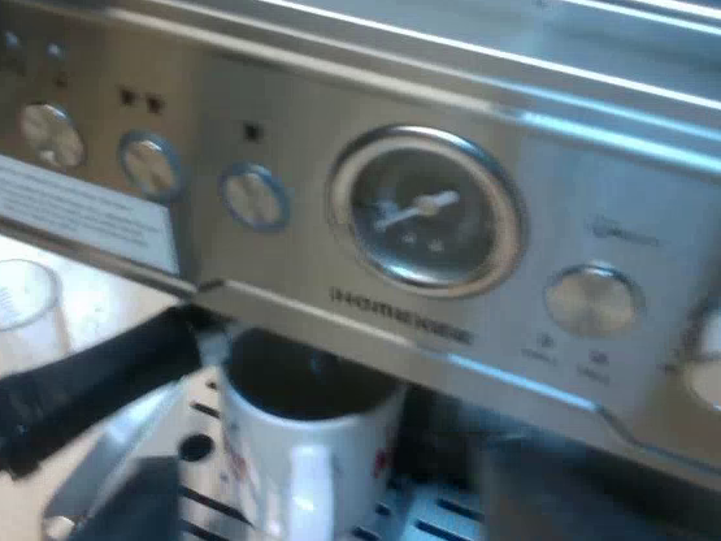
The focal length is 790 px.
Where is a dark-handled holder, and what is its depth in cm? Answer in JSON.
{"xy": [66, 385], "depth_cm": 25.3}
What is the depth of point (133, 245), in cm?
23.4
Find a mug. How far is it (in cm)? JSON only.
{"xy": [255, 476], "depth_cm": 33.7}
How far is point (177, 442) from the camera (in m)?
0.406
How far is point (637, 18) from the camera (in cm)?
15.6
